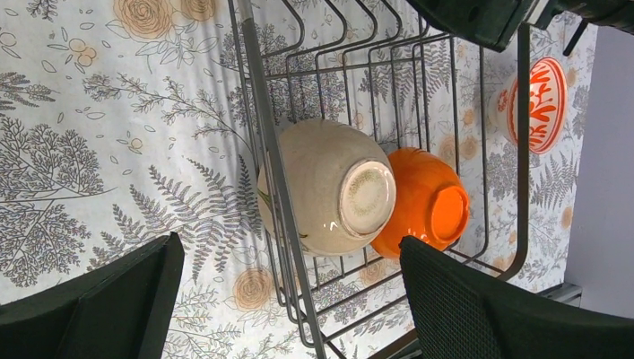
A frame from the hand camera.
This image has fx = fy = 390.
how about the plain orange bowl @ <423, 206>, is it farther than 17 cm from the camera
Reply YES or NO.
YES
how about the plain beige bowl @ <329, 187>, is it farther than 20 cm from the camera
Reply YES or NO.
YES
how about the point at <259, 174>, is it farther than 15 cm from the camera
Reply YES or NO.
YES
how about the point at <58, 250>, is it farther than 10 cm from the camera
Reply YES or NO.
YES
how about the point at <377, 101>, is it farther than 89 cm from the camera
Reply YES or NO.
NO
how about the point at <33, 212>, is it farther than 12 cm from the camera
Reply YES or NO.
YES
